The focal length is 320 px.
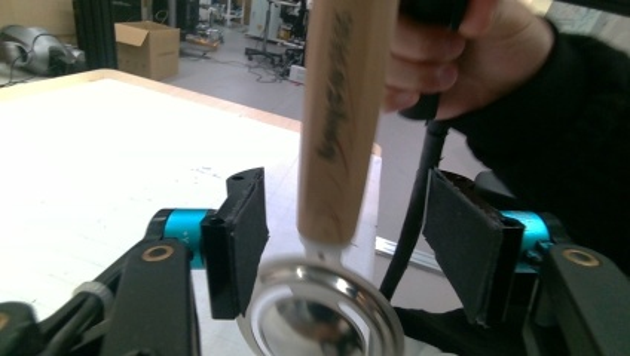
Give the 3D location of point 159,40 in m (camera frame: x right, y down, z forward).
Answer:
(-1.117, -0.984, 2.315)

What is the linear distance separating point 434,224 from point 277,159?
1.148 ft

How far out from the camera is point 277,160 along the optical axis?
43.6 centimetres

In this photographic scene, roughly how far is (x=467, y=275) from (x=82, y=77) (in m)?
0.669

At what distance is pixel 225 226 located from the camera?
0.073 meters

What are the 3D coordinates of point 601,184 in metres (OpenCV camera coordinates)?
(0.185, 0.005, 0.206)

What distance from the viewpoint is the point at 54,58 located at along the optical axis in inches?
74.85

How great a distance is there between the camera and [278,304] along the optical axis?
19.3 cm

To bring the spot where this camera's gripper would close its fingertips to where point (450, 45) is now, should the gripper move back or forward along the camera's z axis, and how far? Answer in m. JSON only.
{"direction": "forward", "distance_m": 0.044}

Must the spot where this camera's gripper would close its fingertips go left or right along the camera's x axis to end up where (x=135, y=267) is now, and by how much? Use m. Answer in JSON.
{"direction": "left", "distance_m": 0.044}

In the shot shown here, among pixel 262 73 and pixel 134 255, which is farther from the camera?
pixel 262 73

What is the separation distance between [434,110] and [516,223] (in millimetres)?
126

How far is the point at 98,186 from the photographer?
0.313 metres

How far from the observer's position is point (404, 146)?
7.243 feet

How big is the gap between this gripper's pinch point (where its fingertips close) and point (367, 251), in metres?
0.216

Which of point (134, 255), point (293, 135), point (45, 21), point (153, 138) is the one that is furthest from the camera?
point (45, 21)

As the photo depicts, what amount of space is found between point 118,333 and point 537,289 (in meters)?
0.081

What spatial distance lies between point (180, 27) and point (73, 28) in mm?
1065

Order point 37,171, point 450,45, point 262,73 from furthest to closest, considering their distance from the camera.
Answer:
point 262,73, point 37,171, point 450,45

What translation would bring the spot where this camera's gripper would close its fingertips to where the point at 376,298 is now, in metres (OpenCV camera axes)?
(0.028, 0.069, 0.086)

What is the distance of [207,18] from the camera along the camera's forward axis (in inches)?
173.02

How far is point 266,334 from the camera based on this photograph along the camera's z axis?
0.614 feet

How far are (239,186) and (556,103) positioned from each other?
0.202m

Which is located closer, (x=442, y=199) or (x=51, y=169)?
(x=442, y=199)

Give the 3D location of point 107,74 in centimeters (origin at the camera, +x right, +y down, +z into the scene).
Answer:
(-38.0, -18.8, 58.9)

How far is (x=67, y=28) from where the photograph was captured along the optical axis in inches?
98.74

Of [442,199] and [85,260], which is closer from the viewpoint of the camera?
[442,199]
